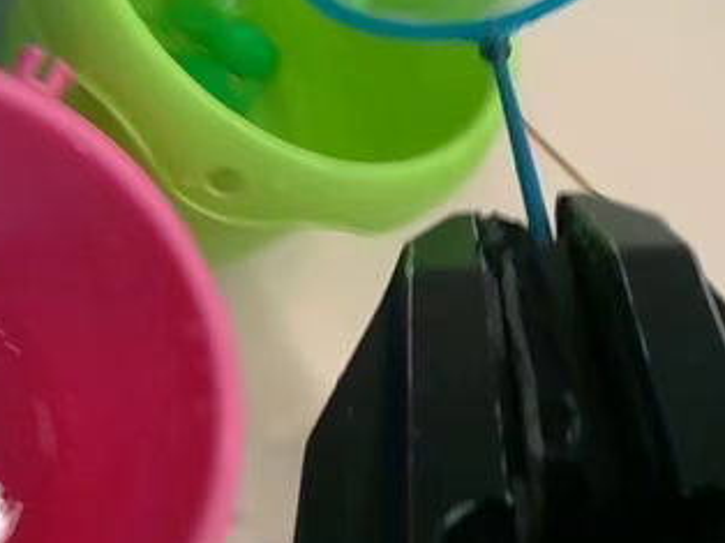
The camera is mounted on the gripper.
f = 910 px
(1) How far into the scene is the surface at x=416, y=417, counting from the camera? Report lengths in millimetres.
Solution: 61 millimetres
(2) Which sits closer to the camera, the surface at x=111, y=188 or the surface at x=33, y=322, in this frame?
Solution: the surface at x=111, y=188
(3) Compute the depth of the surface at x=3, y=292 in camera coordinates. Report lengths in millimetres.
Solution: 192 millimetres
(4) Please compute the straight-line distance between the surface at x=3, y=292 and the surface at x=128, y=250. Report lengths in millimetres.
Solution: 44 millimetres
